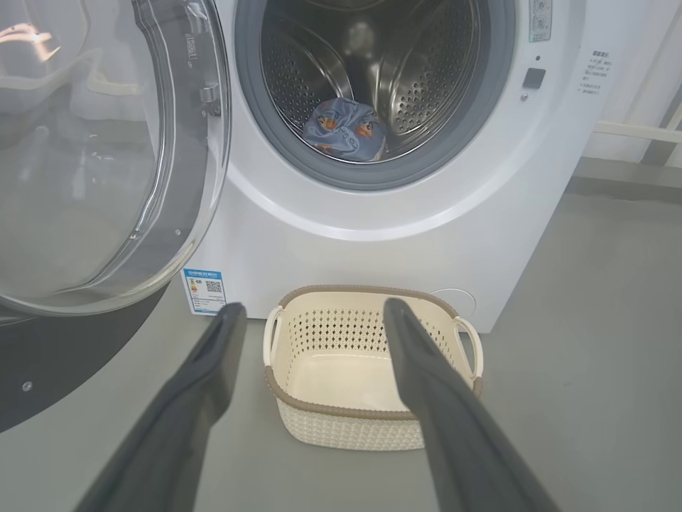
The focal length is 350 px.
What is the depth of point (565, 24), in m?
0.373
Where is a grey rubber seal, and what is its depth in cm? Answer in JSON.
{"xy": [383, 175], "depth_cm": 49.4}
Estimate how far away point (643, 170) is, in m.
1.352
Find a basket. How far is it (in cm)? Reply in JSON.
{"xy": [329, 372], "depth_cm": 59.4}
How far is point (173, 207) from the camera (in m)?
0.327
